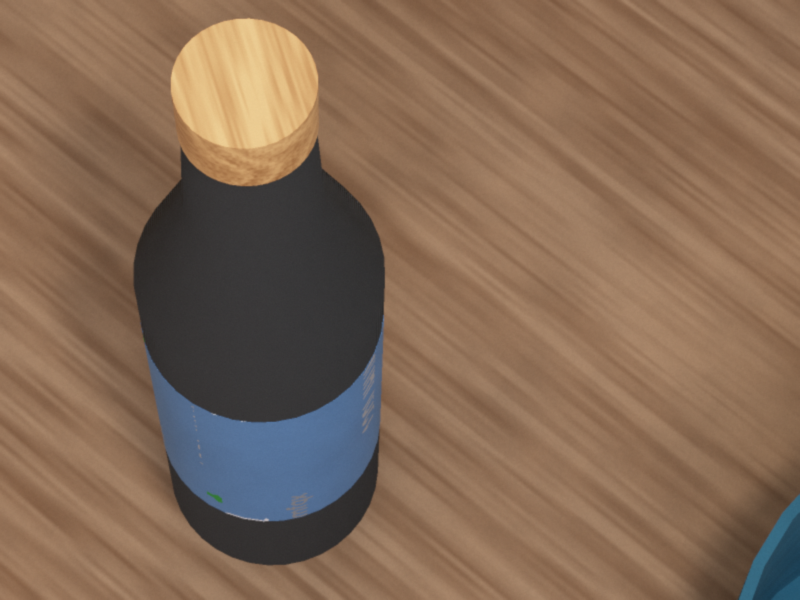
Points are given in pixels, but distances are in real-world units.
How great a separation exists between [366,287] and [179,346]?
0.150 feet

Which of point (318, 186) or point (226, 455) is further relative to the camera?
point (226, 455)

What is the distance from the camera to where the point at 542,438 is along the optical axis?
71.6 cm

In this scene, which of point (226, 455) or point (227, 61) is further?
point (226, 455)

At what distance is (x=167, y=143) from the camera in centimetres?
75.2

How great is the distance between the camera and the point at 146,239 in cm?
57.6

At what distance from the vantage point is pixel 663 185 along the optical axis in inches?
29.50

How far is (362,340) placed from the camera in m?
0.580

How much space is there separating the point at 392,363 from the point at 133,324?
78 millimetres

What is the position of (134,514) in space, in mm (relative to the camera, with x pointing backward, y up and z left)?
(-704, -62, 76)

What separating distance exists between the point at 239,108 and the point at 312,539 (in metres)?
0.216

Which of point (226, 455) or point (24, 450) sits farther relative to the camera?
point (24, 450)

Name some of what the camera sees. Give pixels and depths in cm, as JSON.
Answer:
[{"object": "bottle", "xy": [261, 307], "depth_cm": 55.2}]

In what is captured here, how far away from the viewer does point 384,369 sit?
2.373 ft

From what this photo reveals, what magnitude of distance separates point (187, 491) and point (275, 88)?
200 millimetres

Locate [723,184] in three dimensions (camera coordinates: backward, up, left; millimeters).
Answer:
(-750, 35, -99)

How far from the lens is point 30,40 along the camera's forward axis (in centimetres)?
76.5

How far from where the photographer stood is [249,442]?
0.606m
